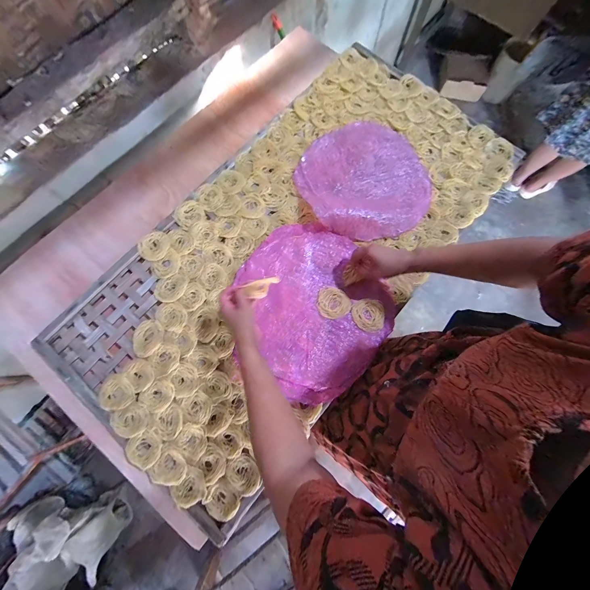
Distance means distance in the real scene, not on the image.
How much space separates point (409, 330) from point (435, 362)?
1077mm

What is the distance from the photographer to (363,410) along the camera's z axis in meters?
0.52

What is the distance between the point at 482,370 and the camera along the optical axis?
27.2cm

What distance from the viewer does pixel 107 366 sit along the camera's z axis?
59.4 centimetres

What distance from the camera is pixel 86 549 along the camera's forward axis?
1.03 m

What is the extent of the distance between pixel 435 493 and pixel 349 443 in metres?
0.34

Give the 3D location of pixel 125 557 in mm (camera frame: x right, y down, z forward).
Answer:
(-776, 1200, 1166)

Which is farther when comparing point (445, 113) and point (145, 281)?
point (445, 113)

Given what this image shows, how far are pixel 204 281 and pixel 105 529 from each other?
1.30 m

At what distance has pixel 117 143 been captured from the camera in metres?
0.73

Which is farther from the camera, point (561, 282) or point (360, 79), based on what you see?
point (360, 79)

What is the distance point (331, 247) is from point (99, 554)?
156.6 centimetres

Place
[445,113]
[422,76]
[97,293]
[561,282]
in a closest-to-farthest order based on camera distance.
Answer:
[561,282]
[97,293]
[445,113]
[422,76]

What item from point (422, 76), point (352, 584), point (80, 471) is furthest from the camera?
point (422, 76)

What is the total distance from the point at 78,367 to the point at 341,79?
1.06 metres

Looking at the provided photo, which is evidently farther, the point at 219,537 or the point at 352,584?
the point at 219,537

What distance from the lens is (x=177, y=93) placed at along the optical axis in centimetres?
76.0

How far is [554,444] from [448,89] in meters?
2.39

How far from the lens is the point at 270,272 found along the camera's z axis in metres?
0.62

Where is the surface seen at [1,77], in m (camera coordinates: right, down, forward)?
(-0.658, -0.487, 0.571)

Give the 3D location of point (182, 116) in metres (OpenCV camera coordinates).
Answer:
(-0.359, -0.569, 0.813)

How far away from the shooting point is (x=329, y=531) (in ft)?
0.78

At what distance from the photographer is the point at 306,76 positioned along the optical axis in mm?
791
